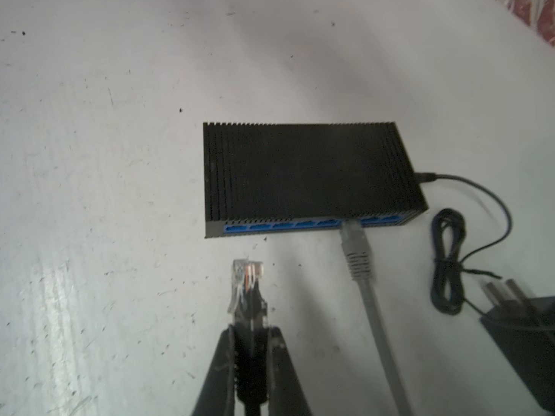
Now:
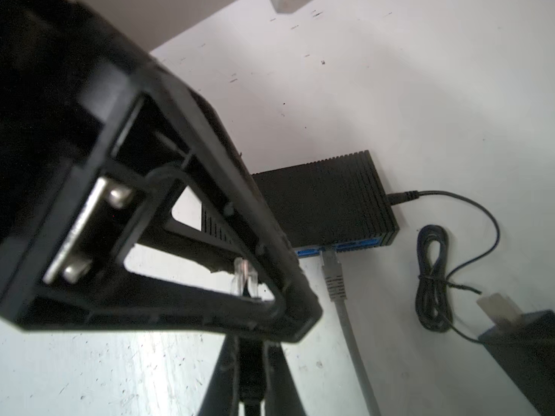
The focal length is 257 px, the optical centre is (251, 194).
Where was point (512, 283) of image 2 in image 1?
[505, 270]
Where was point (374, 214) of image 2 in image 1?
[403, 190]
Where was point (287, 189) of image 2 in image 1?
[310, 150]
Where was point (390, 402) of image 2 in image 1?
[407, 385]
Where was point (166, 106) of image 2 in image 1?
moved
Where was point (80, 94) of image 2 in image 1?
moved
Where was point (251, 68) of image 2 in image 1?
[253, 8]
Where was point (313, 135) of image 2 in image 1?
[324, 99]
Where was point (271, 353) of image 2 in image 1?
on the gripper
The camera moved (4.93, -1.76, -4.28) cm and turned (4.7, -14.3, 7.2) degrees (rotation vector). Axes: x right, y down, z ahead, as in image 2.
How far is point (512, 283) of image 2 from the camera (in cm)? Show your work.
Same point in image 1: (505, 270)
Lens distortion: small
Without the rotation = (505, 270) rotated by (-4.7, 14.3, -7.2) degrees = (705, 277)
Parallax in x = 705 - 512 = 193 px
Pixels from centre = 705 - 251 = 454 px
Depth = (focal length · move right - pixels from centre · move ahead) / parallax = (257 · 4.93 - 454 · (-4.28)) / 193 = (1267.01 - (-1943.12)) / 193 = 3210.13 / 193 = 16.6 cm
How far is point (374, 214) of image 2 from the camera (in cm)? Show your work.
Same point in image 1: (403, 190)
Lens distortion: small
Without the rotation = (403, 190) rotated by (-4.7, 14.3, -7.2) degrees = (506, 185)
Parallax in x = 506 - 374 = 132 px
Pixels from centre = 506 - 251 = 255 px
Depth = (focal length · move right - pixels from centre · move ahead) / parallax = (257 · 4.93 - 255 · (-4.28)) / 132 = (1267.01 - (-1091.4)) / 132 = 2358.41 / 132 = 17.9 cm
